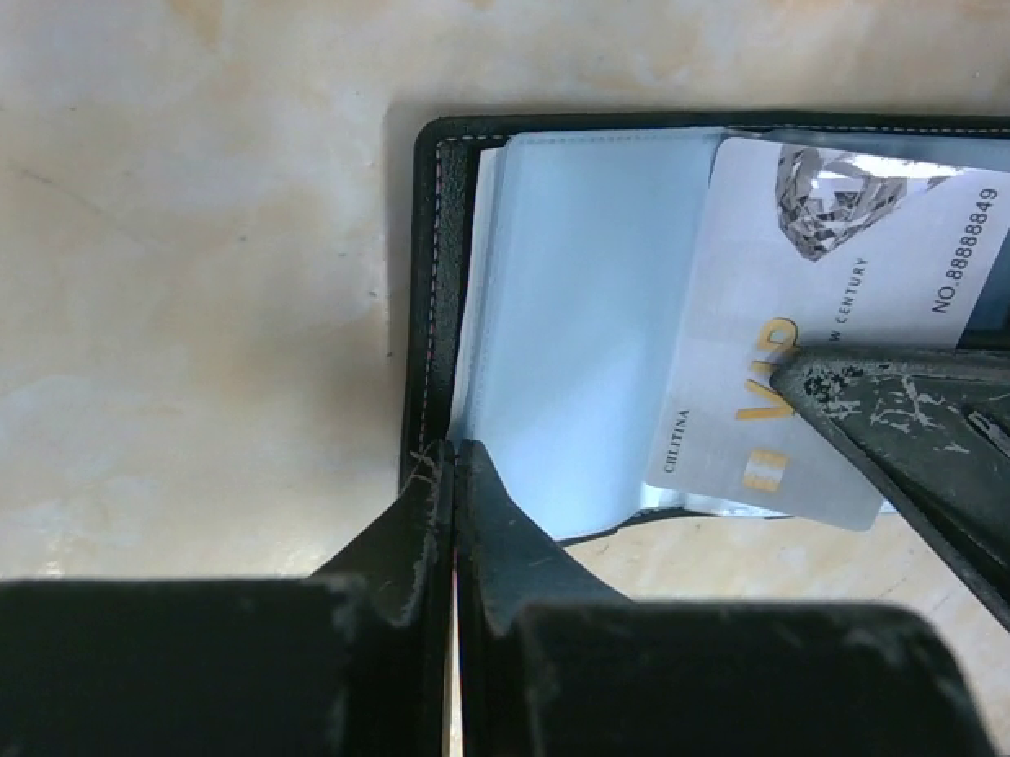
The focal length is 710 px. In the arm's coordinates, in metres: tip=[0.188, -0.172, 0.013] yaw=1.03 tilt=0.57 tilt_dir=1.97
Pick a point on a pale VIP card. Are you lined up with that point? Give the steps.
Pale VIP card: at (849, 239)
Where the gripper would land: (446, 444)
Offset right in the image ≈ 0.080 m
Offset up in the image ≈ 0.044 m
Image right, in the arm's axes = (cos(yaw), sin(yaw)) = (cos(1.03), sin(1.03)) = (0.515, 0.857)
Image up, in the arm's axes = (-sin(yaw), cos(yaw)) = (-0.857, 0.515)
Move = offset right · image right + offset up · image up = 0.080 · (0.515, 0.857) + 0.044 · (-0.857, 0.515) = (0.003, 0.091) m
Goal = tip + move = (0.188, -0.172) + (0.003, 0.091) = (0.191, -0.081) m
Length of the move = √(0.003² + 0.091²) = 0.091 m
Lined up (within 0.02 m)? 0.091 ≥ 0.02, so no
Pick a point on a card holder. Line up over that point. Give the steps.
Card holder: at (456, 137)
Where the gripper would land: (446, 444)
Offset right in the image ≈ -0.001 m
Offset up in the image ≈ 0.065 m
Image right, in the arm's axes = (cos(yaw), sin(yaw)) = (cos(1.03), sin(1.03)) = (0.515, 0.857)
Image up, in the arm's axes = (-sin(yaw), cos(yaw)) = (-0.857, 0.515)
Move = offset right · image right + offset up · image up = -0.001 · (0.515, 0.857) + 0.065 · (-0.857, 0.515) = (-0.056, 0.033) m
Goal = tip + move = (0.188, -0.172) + (-0.056, 0.033) = (0.132, -0.139) m
Length of the move = √((-0.056)² + 0.033²) = 0.065 m
Lined up already (within 0.02 m)? 0.065 ≥ 0.02, so no
